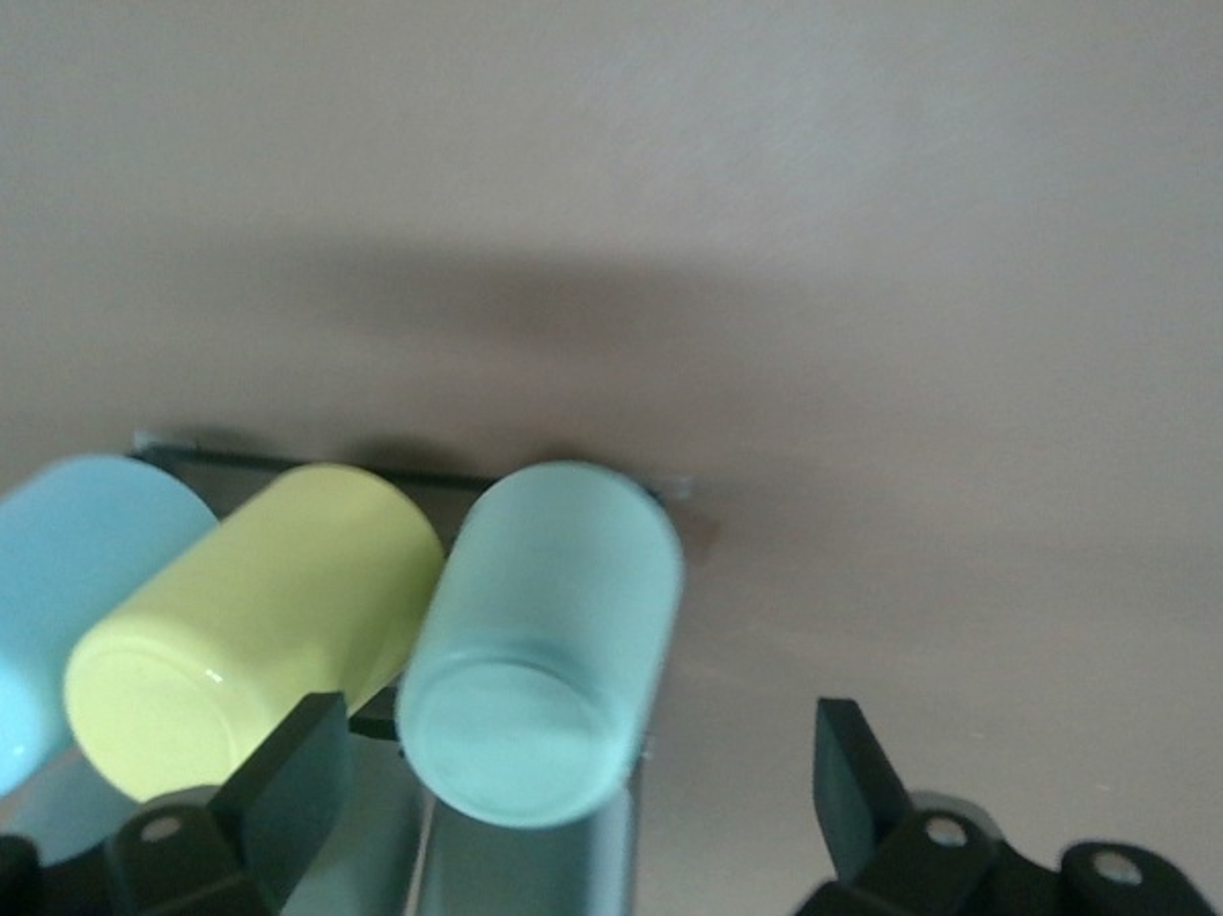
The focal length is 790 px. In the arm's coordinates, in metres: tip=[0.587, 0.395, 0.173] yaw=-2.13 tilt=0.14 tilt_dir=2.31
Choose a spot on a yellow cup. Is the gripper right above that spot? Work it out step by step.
Yellow cup: pixel (303, 593)
Going straight down, the gripper lands at: (603, 632)
Gap right in the picture ≈ -0.081 m
Gap up in the picture ≈ 0.005 m
Picture right, in the arm's axes = (cos(yaw), sin(yaw)) = (cos(-2.13), sin(-2.13)) = (-0.531, -0.848)
Picture up, in the arm's axes = (-sin(yaw), cos(yaw)) = (0.848, -0.531)
Move = gap right × picture right + gap up × picture up = -0.081 × (-0.531, -0.848) + 0.005 × (0.848, -0.531) = (0.047, 0.066) m
New position = tip + move = (0.587, 0.395) + (0.047, 0.066) = (0.634, 0.461) m
Distance to move = √(0.047² + 0.066²) = 0.081 m
Lined up (within 0.02 m)? 0.081 ≥ 0.02, so no
